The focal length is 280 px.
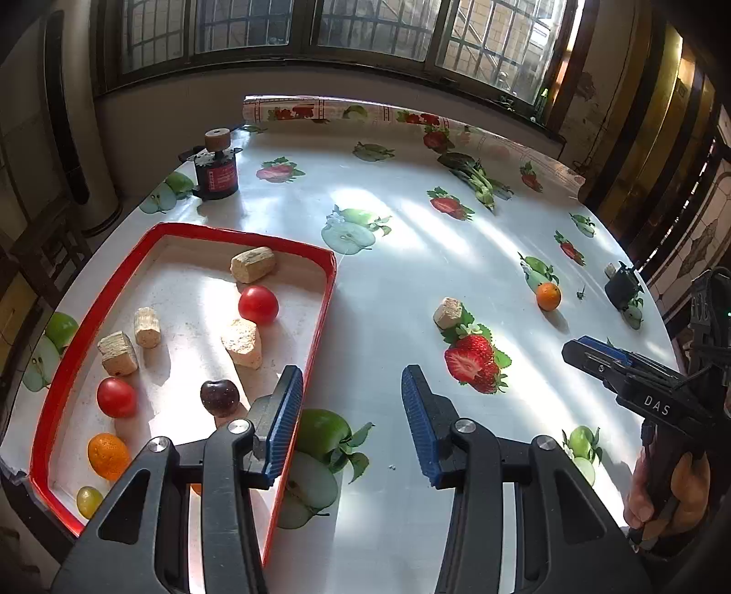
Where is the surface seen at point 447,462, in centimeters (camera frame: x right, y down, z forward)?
(2.7, 4.6, 6.7)

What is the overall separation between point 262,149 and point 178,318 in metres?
0.37

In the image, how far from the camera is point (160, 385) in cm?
17.6

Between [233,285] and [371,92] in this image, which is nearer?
[233,285]

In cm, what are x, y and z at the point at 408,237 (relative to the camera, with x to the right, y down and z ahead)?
(7.0, -7.6, 33.1)

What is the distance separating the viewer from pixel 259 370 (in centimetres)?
20.2

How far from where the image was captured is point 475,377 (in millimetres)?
227

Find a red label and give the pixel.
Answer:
[216,171]

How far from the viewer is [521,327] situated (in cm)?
27.1

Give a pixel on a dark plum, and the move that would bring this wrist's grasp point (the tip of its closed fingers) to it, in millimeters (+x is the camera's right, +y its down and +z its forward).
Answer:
(219, 397), offset (-85, 29, 31)

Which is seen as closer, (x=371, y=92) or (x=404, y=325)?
(x=404, y=325)

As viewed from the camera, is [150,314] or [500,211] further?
[500,211]

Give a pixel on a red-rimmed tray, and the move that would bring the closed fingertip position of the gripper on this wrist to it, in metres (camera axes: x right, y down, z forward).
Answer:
(327, 292), offset (-0.019, -0.041, 0.098)

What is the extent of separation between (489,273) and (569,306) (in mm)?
144

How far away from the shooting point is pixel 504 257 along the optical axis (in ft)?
1.12

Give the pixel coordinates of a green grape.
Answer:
(89, 499)

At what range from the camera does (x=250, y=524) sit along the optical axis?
4.6 centimetres

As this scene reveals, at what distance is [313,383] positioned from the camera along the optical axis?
0.21 metres

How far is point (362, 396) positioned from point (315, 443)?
0.05 m

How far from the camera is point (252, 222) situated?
0.31 metres

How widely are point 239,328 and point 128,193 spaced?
7.167 feet
